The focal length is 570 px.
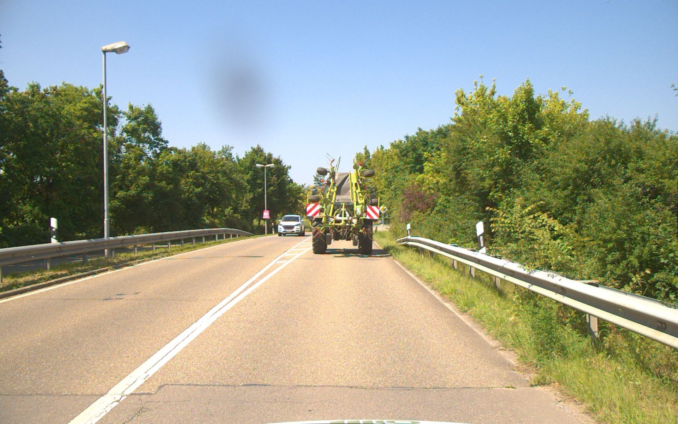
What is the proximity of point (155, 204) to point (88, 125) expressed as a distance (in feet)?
58.5

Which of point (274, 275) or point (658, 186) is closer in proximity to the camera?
point (658, 186)

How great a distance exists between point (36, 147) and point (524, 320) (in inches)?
943

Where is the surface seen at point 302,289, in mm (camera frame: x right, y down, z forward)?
(-824, 1499, 11150)

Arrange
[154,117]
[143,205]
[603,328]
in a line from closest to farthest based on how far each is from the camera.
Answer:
1. [603,328]
2. [143,205]
3. [154,117]

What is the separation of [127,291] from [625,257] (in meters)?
8.56

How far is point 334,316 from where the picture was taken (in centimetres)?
822

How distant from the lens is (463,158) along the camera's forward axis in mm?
17662

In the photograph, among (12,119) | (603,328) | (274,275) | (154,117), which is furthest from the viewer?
(154,117)

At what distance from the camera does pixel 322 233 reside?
2007 centimetres

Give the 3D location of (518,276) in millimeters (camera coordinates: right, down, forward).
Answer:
(2552, 946, 8359)

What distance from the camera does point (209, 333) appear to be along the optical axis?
6901 mm

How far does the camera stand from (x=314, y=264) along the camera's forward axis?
16.8m

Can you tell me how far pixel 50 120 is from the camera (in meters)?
21.4

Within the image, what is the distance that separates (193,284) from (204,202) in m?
39.2

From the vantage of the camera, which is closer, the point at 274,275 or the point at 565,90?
the point at 274,275

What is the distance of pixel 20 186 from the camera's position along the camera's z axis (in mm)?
21738

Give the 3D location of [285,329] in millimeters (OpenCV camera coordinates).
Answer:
(-745, 1446, 7183)

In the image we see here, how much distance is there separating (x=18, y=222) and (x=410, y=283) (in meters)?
20.3

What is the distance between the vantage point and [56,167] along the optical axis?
23898 mm

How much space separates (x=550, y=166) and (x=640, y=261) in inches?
156

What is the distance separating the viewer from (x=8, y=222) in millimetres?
24585

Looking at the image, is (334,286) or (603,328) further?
(334,286)
